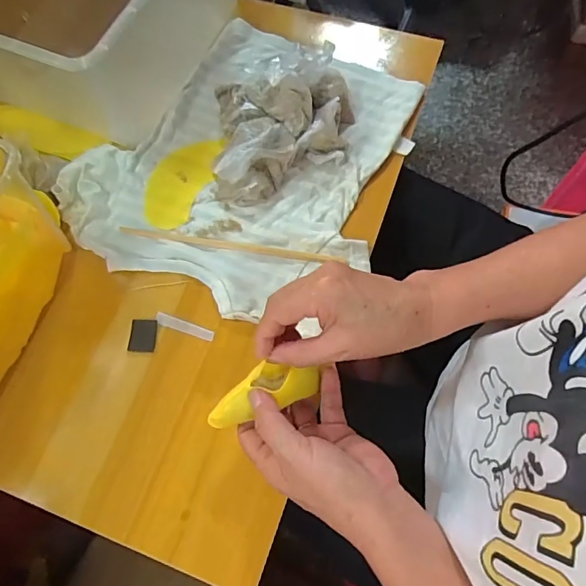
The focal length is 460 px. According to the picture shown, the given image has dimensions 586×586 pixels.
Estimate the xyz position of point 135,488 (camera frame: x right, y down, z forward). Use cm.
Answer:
(-13.3, 16.4, 38.3)

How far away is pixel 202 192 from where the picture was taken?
1.562 feet

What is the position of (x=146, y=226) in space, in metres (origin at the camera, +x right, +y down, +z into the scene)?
(-0.149, -0.068, 0.464)

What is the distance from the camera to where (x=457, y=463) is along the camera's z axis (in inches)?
13.31

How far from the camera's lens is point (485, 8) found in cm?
116.6

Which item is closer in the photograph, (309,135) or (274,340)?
(274,340)

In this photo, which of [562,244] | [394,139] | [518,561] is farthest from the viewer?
[394,139]

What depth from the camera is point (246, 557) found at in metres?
0.357

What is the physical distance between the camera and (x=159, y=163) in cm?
49.3

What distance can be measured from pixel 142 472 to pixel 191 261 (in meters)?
0.195

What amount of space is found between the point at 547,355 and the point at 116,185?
42.4 centimetres

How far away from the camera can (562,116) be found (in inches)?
42.98

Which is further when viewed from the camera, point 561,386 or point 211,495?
point 211,495

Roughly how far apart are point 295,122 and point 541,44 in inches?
42.20

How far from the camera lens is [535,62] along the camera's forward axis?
3.771 ft

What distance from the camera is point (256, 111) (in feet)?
1.575

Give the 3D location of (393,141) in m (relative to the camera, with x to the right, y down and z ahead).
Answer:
(0.106, -0.159, 0.479)

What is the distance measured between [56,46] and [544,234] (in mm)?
636

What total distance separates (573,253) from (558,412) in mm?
141

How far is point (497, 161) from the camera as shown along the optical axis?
1038mm

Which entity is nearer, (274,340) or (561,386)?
(561,386)

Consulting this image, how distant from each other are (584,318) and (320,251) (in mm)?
245

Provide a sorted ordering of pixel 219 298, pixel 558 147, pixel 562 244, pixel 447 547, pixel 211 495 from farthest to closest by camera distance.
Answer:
pixel 558 147 > pixel 219 298 > pixel 211 495 > pixel 562 244 > pixel 447 547
